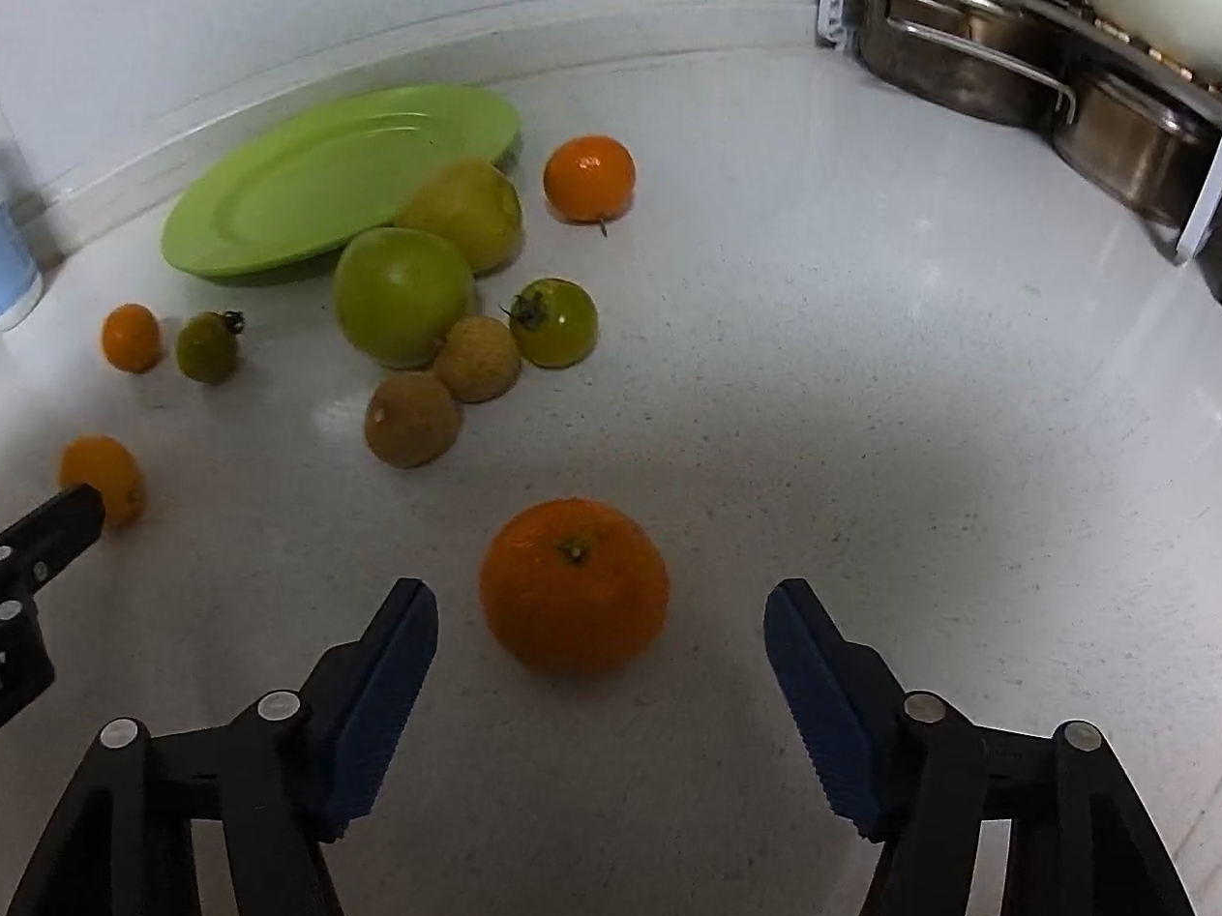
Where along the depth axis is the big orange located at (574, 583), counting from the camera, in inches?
Close to 4.7 inches.
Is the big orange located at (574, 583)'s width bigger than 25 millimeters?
yep
